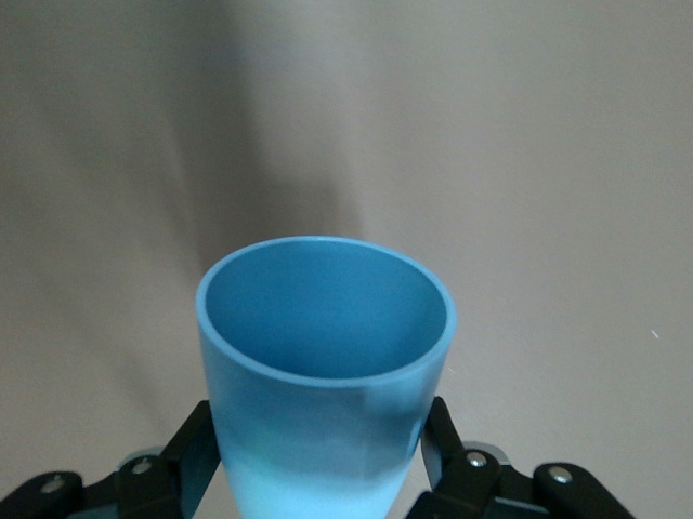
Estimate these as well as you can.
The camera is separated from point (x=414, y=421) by 12 cm.
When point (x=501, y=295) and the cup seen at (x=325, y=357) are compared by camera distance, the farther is point (x=501, y=295).
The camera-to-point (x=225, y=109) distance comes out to 22 cm.
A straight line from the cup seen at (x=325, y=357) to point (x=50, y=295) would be 16 cm long.
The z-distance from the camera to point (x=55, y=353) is 23 cm.
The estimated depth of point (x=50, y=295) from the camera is 23 cm.
